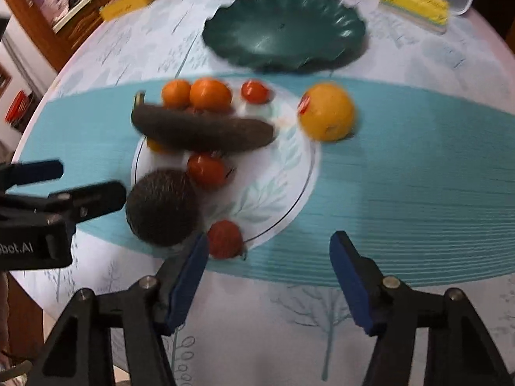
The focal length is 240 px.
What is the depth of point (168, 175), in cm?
17.9
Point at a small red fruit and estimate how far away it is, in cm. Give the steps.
Pixel: (224, 239)
Edges: (223, 219), (228, 258)
Apparent size = √((228 - 223)² + (258 - 219)²) = 39 px
Real size ≈ 3.1 cm
Depth = focal length · real size / apparent size = 240 · 3.1 / 39 = 19.1 cm
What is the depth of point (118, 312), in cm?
6.1
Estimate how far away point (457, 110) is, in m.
0.229
